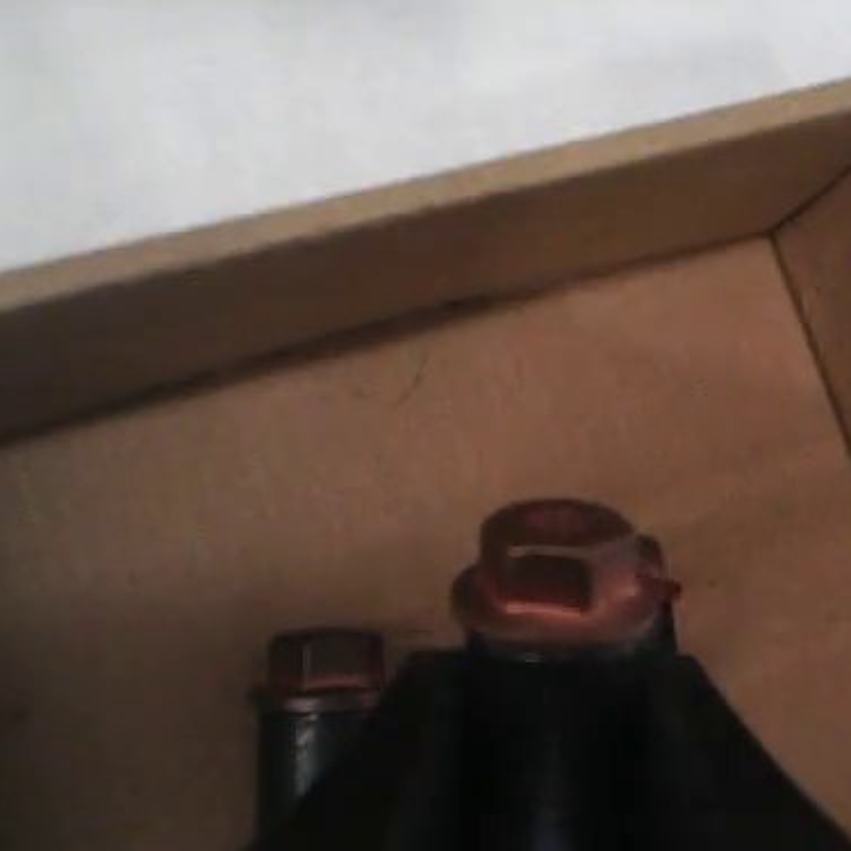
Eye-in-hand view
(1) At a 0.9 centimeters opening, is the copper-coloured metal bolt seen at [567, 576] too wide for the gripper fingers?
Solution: Yes
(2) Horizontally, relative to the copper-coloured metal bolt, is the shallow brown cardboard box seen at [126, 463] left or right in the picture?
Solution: Left
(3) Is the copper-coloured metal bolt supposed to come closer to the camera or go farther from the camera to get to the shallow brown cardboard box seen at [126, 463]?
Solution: Farther
